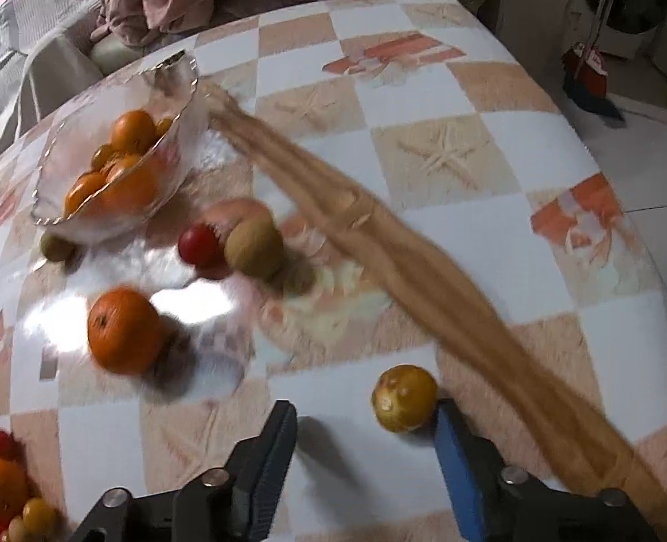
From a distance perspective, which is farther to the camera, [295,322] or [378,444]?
[295,322]

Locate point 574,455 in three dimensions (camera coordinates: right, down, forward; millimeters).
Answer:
(85, 63, 90)

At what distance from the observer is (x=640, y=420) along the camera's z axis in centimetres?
9.6

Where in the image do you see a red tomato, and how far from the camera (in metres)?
(198, 244), 0.152 metres

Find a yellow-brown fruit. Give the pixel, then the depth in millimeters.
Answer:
(405, 398), 105 millimeters

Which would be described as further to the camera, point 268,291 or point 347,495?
point 268,291

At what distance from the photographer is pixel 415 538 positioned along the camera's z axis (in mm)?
97

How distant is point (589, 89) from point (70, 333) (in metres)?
1.456

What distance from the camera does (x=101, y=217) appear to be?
14.9 centimetres

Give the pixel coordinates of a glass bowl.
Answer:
[85,205]

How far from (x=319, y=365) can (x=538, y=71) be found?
1590mm

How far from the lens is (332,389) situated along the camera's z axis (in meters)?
0.128

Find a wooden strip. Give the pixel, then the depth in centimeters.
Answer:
(429, 285), 12.9 centimeters

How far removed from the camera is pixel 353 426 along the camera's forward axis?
120 mm

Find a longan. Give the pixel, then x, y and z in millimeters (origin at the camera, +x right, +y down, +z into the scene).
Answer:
(254,246), at (-31, -10, 137)

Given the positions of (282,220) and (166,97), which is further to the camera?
(166,97)

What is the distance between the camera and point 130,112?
7.48 inches

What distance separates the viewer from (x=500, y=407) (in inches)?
4.50

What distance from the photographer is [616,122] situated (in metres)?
0.964

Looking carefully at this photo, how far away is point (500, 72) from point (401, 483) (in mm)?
258

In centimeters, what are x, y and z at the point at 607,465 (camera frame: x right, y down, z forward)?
(10.0, 6.8, 8.5)

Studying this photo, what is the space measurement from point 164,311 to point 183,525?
0.390 ft
